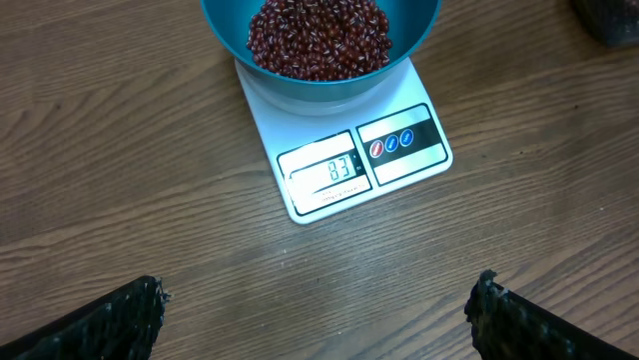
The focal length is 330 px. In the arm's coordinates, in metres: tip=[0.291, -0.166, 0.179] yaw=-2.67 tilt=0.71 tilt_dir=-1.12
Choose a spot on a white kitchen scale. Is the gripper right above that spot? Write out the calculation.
White kitchen scale: pixel (357, 146)
Going straight down, the gripper lands at: (314, 276)
Offset right in the image ≈ 0.036 m
Offset up in the image ≈ 0.107 m
Image right, in the arm's axes = (cos(yaw), sin(yaw)) = (cos(-2.67), sin(-2.67)) = (-0.891, -0.454)
Image up, in the arm's axes = (-sin(yaw), cos(yaw)) = (0.454, -0.891)
Move = offset right * image right + offset up * image up = 0.036 * (-0.891, -0.454) + 0.107 * (0.454, -0.891) = (0.017, -0.112) m
New position = tip + move = (0.291, -0.166) + (0.017, -0.112) = (0.308, -0.278) m
Length of the move = sqrt(0.017^2 + (-0.112)^2) = 0.113 m
Lined up (within 0.02 m)? 0.113 >= 0.02, so no
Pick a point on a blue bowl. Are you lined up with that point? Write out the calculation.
Blue bowl: pixel (411, 14)
Going straight down, the gripper lands at: (314, 276)
Offset right in the image ≈ 0.072 m
Offset up in the image ≈ 0.197 m
Image right, in the arm's axes = (cos(yaw), sin(yaw)) = (cos(-2.67), sin(-2.67)) = (-0.891, -0.454)
Image up, in the arm's axes = (-sin(yaw), cos(yaw)) = (0.454, -0.891)
Move = offset right * image right + offset up * image up = 0.072 * (-0.891, -0.454) + 0.197 * (0.454, -0.891) = (0.025, -0.208) m
New position = tip + move = (0.291, -0.166) + (0.025, -0.208) = (0.316, -0.374) m
Length of the move = sqrt(0.025^2 + (-0.208)^2) = 0.209 m
Lined up (within 0.02 m)? 0.209 >= 0.02, so no
